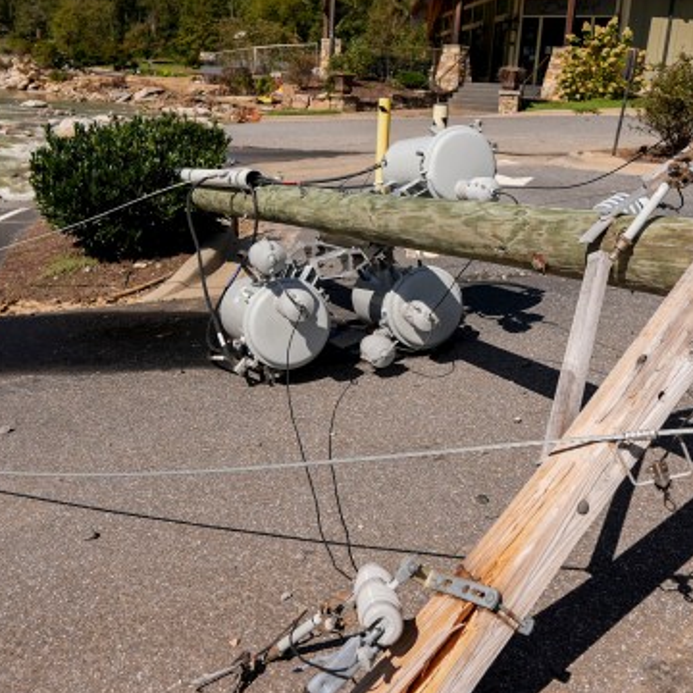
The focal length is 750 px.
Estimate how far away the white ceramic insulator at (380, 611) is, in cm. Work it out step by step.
Endpoints: (370, 563), (384, 648)
Real size ≈ 32.4 cm
Size in pixels = sqrt((384 - 370)^2 + (648 - 563)^2) = 86 px
Depth = focal length * real size / size in pixels = 750 * 32.4 / 86 = 282.6 cm
